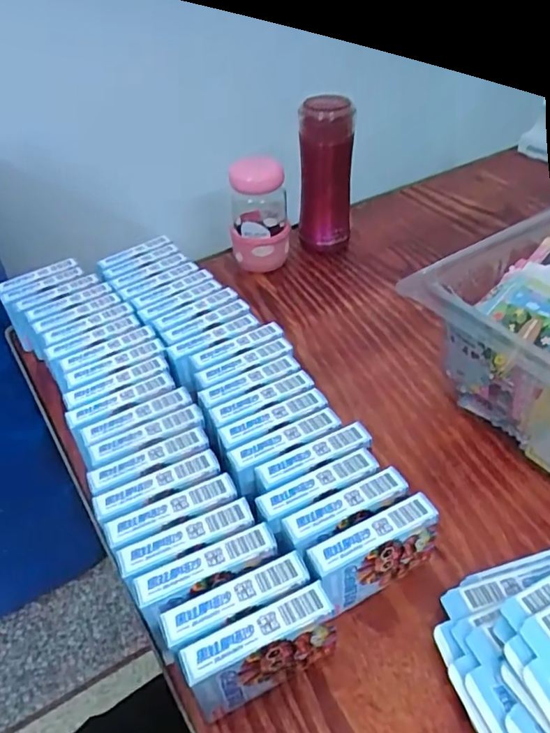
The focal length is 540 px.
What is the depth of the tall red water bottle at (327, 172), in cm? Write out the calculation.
Edge pixels: (327, 94), (327, 250)
Physical span ≈ 19.7 cm
Span in pixels = 250 - 94 = 156 px
Depth = focal length · physical span / span in pixels = 540 · 19.7 / 156 = 68.2 cm
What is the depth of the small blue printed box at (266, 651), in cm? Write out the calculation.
Edge pixels: (189, 688), (333, 613)
Physical span ≈ 10.0 cm
Span in pixels = √((333 - 189)² + (688 - 613)²) = 162 px
Depth = focal length · physical span / span in pixels = 540 · 10.0 / 162 = 33.3 cm
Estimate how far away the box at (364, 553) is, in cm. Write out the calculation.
Edge pixels: (320, 582), (439, 515)
Physical span ≈ 9.4 cm
Span in pixels = √((439 - 320)² + (582 - 515)²) = 137 px
Depth = focal length · physical span / span in pixels = 540 · 9.4 / 137 = 37.1 cm
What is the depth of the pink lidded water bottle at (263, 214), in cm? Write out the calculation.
Edge pixels: (258, 156), (262, 273)
Physical span ≈ 14.7 cm
Span in pixels = √((262 - 258)² + (273 - 156)²) = 117 px
Depth = focal length · physical span / span in pixels = 540 · 14.7 / 117 = 67.8 cm
